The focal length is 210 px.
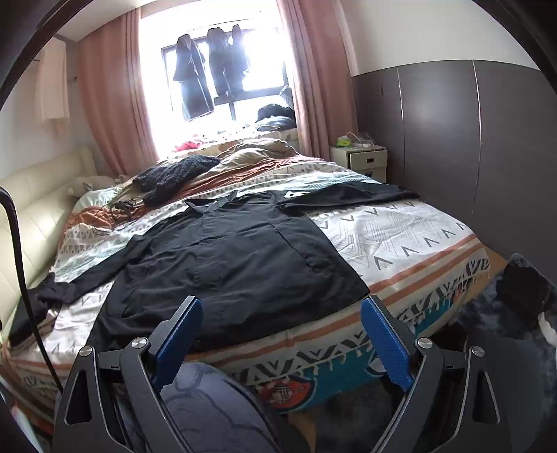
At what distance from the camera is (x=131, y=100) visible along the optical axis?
3.918 ft

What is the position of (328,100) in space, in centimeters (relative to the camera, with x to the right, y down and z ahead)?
(43.1, -123.4, 158.8)

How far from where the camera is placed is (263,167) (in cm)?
117.5

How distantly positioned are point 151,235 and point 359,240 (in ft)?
2.32

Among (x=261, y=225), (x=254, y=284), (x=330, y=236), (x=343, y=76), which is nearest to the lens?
(x=254, y=284)

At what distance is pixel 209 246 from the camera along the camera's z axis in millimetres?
555

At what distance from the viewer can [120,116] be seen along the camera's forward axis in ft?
4.05

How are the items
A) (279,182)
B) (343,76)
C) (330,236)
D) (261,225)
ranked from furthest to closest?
(343,76), (279,182), (261,225), (330,236)

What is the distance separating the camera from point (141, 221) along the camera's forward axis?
883mm

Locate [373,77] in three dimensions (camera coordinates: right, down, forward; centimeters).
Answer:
(83.3, -143.5, 137.7)

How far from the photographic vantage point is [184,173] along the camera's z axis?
112.3cm

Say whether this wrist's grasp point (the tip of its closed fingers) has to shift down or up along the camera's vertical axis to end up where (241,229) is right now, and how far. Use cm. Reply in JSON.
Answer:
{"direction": "up", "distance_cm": 6.3}

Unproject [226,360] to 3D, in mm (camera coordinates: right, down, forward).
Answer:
(-84, 188, 288)

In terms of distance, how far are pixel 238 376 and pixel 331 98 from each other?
6.701 feet

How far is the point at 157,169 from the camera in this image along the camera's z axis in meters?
1.28

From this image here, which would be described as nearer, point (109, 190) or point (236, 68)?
point (109, 190)

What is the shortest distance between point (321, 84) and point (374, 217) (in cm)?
159.9

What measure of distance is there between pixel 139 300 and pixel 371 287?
1.557 feet

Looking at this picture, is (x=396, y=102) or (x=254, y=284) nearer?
(x=254, y=284)

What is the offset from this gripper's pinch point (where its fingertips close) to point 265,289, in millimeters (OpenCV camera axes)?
(-27, 52, 247)

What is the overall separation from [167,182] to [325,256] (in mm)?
1003

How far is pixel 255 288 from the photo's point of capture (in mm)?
384

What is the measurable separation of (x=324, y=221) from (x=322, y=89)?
5.249ft

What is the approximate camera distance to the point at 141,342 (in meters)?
0.07

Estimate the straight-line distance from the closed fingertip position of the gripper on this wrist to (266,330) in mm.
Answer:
205

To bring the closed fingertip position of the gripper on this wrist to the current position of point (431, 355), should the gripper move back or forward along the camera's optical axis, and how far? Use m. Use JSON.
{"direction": "back", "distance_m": 0.071}
